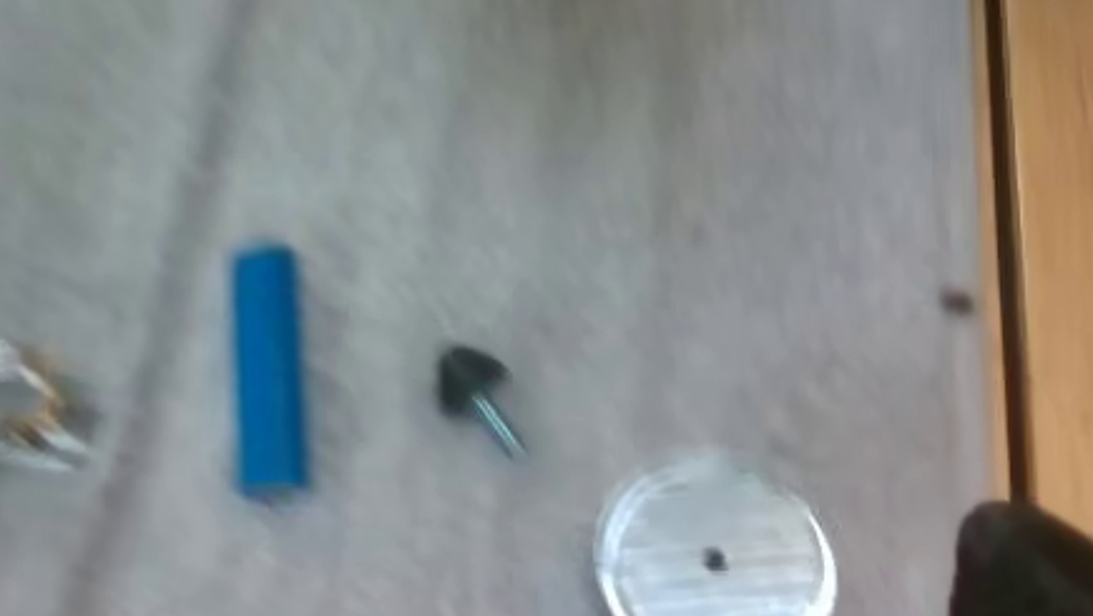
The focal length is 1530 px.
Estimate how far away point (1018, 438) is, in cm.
36.2
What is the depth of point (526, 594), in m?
0.356
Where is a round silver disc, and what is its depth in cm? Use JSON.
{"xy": [714, 566], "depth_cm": 32.7}
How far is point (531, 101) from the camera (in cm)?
42.2
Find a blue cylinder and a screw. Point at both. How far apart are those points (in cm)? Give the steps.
Blue cylinder: at (270, 378), depth ≈ 37.5 cm
Screw: at (471, 370), depth ≈ 37.1 cm
Gap in the image plane ≈ 4.9 cm
Depth gap = 37.5 - 37.1 = 0.4 cm
Distance = √(gap in the image plane² + depth gap²) = √(4.9² + 0.4²) = 4.9 cm
